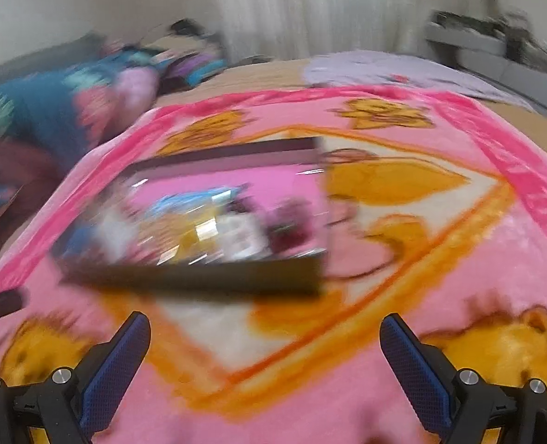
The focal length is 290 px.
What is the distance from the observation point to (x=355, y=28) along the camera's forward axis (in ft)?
7.133

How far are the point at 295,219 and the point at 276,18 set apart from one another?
2712 mm

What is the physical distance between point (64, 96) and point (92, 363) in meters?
0.679

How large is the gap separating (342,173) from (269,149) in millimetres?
106

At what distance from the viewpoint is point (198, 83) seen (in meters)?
1.227

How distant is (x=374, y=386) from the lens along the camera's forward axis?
0.142m

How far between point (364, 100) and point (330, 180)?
381 mm

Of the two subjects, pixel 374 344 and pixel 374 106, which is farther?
pixel 374 106

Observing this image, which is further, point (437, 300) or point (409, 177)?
point (409, 177)

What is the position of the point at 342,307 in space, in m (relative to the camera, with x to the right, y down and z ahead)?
(0.052, 0.063, 0.200)

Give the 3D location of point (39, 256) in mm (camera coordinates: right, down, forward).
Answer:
(-352, 47, 320)

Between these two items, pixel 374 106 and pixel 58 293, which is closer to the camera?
pixel 58 293

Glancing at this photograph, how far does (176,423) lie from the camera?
136mm

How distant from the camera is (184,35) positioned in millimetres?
2198

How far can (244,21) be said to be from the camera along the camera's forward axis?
87.40 inches

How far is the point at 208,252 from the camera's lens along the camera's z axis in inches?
9.15

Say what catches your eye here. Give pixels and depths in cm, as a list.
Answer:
- pink blanket (361, 443): 11.5 cm

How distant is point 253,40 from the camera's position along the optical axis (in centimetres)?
234.1
